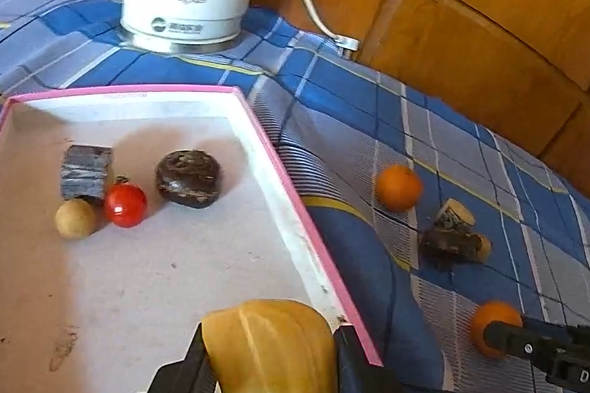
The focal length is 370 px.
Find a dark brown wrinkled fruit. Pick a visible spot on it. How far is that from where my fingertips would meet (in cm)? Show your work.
Where the fingertips would meet: at (273, 333), depth ≈ 13.1 cm
Dark brown wrinkled fruit: at (188, 179), depth ≈ 21.8 cm
Forward = object depth - fingertip depth = 21.8 - 13.1 = 8.7 cm
Right of the fingertips ≈ -5.1 cm
Down from the fingertips ≈ -6.9 cm
Straight-line distance = √(forward² + right² + down²) = √(8.7² + (-5.1)² + (-6.9)²) = 12.2 cm
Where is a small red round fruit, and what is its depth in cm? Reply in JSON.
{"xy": [125, 205], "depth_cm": 19.6}
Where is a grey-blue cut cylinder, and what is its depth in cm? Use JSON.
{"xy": [86, 172], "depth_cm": 18.7}
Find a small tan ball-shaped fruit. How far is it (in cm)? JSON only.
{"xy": [74, 218], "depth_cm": 18.1}
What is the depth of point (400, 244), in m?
0.280
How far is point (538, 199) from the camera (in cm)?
44.3
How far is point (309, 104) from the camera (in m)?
0.364
